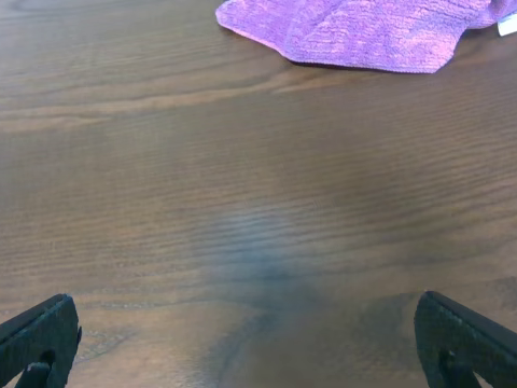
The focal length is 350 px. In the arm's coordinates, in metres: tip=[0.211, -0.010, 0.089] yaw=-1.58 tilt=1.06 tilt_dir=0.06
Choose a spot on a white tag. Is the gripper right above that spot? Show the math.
White tag: at (514, 23)
Spot straight below the gripper: (264, 378)
Gap right in the image ≈ 0.226 m
Gap up in the image ≈ 0.271 m
Image right, in the arm's axes = (cos(yaw), sin(yaw)) = (cos(-1.58), sin(-1.58)) = (-0.009, -1.000)
Image up, in the arm's axes = (-sin(yaw), cos(yaw)) = (1.000, -0.009)
Move = gap right * image right + gap up * image up = 0.226 * (-0.009, -1.000) + 0.271 * (1.000, -0.009) = (0.269, -0.228) m
Target = tip + move = (0.211, -0.010) + (0.269, -0.228) = (0.480, -0.238) m
Distance to move = sqrt(0.269^2 + (-0.228)^2) = 0.353 m
Lined up (within 0.02 m)? 0.353 >= 0.02, so no
